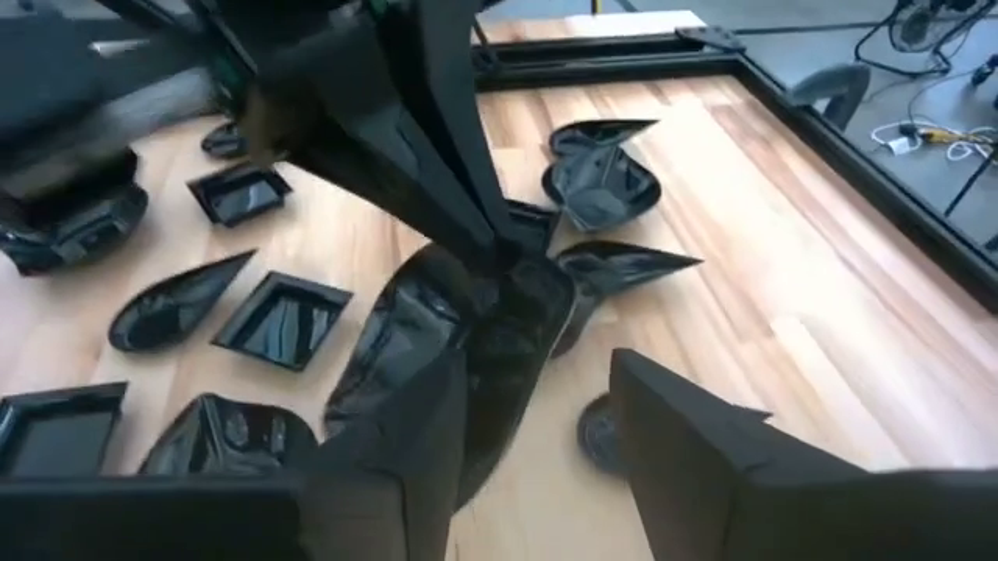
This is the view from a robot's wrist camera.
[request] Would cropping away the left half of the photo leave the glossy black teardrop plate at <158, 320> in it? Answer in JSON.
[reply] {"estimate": "no"}
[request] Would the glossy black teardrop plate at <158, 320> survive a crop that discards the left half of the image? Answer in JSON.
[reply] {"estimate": "no"}
